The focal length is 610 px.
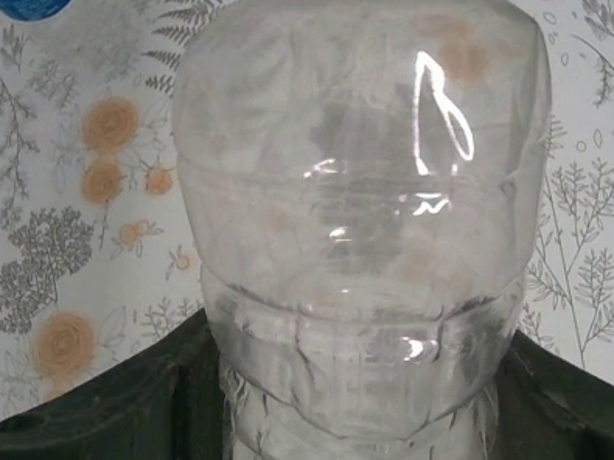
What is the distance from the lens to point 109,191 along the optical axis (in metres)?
0.40

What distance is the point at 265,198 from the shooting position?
0.08m

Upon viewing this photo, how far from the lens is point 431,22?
0.07 m

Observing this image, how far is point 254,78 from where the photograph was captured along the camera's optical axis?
7.9 cm

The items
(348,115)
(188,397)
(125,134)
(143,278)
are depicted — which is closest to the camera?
(348,115)

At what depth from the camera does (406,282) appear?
0.262 ft

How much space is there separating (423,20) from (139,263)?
0.33 m

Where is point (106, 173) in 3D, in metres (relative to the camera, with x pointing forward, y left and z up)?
(0.407, 0.130, 0.037)

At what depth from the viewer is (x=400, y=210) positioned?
0.255 ft

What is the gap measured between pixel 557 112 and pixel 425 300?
0.32 m

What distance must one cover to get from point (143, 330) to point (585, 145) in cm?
28.6

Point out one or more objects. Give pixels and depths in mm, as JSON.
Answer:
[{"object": "table", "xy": [603, 250], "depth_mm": 332}]

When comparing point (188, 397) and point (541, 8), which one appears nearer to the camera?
point (188, 397)

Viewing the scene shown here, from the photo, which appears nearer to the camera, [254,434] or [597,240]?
[254,434]

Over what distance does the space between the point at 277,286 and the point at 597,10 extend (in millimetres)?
376

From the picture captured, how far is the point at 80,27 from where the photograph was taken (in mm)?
445

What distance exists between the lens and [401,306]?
80 millimetres

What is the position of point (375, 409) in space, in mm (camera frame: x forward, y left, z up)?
(84, -10, -25)
